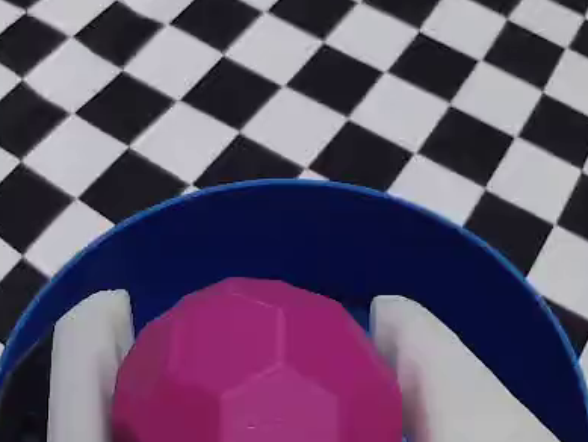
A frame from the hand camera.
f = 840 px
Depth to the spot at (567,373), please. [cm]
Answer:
~13.2 cm.
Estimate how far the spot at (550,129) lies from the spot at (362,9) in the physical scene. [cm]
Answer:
~6.6 cm.
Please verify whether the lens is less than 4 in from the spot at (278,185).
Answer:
No.
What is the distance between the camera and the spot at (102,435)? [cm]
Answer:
~8.8 cm.
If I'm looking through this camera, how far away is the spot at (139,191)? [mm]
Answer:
~198 mm.
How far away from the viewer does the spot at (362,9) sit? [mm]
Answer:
~235 mm.
